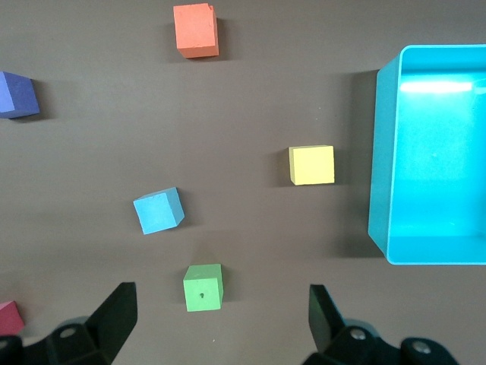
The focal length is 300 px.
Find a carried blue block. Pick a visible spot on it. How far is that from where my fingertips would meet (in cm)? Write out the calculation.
Where the fingertips would meet: pixel (225, 290), depth ≈ 16.4 cm
Carried blue block: pixel (17, 95), depth ≈ 48.1 cm
Forward = object depth - fingertip depth = 48.1 - 16.4 = 31.7 cm
Right of the fingertips ≈ -36.4 cm
Down from the fingertips ≈ -20.5 cm
Straight-line distance = sqrt(forward^2 + right^2 + down^2) = sqrt(31.7^2 + (-36.4)^2 + (-20.5)^2) = 52.4 cm
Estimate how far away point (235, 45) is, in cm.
50.1
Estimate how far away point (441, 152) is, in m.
0.516
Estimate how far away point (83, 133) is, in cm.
53.4
